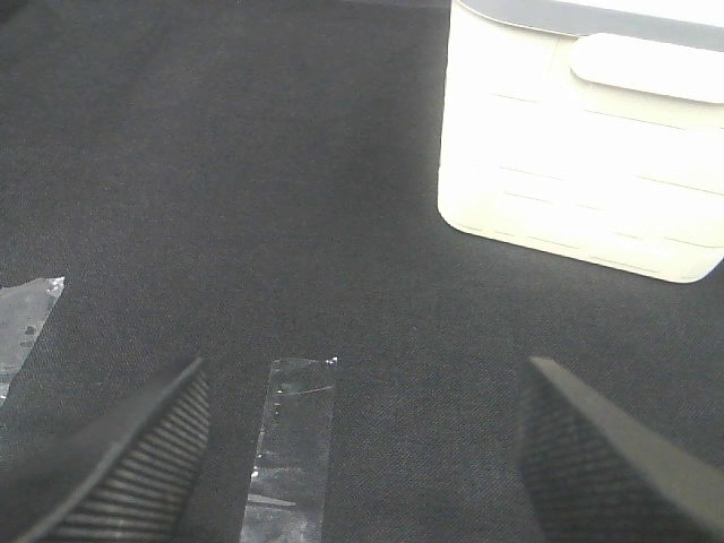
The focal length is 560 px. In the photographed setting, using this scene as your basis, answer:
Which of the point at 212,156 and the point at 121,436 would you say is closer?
the point at 121,436

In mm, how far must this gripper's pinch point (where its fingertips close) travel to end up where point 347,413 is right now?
247

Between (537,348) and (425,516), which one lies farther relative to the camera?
(537,348)

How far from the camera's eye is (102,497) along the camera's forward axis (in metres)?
0.073

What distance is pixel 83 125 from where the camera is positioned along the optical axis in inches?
20.63

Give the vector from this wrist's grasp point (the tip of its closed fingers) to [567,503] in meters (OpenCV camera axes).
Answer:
(0.034, 0.011, -0.024)

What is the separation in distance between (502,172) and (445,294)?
0.318 ft

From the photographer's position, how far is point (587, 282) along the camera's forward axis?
425 millimetres

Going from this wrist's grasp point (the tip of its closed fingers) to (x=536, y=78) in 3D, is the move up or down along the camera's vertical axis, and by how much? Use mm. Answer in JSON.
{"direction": "up", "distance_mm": 129}

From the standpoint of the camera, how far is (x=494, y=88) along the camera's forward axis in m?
0.335

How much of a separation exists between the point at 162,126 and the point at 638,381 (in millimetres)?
444

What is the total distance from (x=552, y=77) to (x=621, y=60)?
0.124ft

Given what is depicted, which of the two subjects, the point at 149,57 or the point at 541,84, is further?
the point at 149,57

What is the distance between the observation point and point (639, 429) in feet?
0.292

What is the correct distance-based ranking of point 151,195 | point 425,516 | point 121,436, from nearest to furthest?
point 121,436 < point 425,516 < point 151,195

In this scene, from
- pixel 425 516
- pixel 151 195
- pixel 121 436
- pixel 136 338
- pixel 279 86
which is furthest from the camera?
pixel 279 86

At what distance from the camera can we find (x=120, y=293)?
0.409m

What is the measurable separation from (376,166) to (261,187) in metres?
0.101

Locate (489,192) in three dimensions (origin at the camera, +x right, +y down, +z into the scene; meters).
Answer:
(0.091, -0.042, 0.405)

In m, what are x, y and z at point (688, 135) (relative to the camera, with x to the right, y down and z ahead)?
(0.181, -0.065, 0.317)

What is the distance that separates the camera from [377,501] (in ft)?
1.065

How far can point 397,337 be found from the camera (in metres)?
0.392

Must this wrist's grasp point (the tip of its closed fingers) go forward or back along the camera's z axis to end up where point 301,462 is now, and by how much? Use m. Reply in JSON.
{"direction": "forward", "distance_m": 0.218}

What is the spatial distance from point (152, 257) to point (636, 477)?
406 mm

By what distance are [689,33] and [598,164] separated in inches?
3.71

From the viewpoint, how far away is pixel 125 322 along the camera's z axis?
0.394 meters

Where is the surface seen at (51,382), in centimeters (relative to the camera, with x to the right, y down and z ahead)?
(-19.8, 8.4, 36.5)
